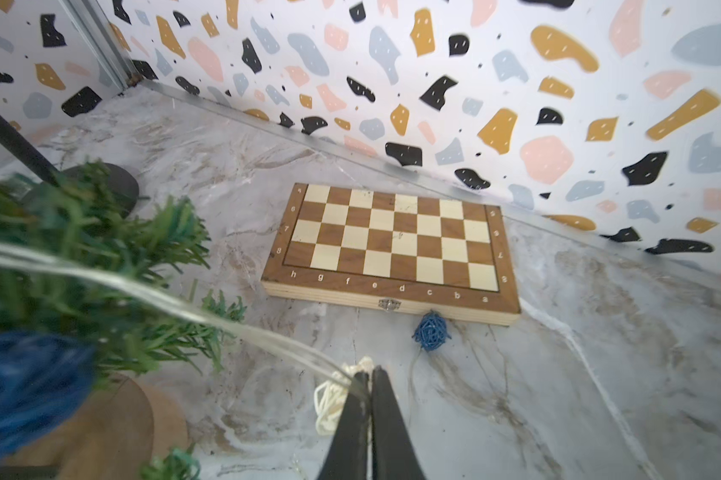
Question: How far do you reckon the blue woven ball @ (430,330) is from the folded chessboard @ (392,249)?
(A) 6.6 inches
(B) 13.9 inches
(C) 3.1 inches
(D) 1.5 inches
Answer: (C)

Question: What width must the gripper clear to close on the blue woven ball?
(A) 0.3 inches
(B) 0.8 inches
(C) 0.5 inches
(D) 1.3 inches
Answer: (D)

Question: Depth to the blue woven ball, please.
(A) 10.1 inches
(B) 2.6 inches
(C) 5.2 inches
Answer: (A)

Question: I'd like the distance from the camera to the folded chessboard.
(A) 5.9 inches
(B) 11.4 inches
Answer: (B)

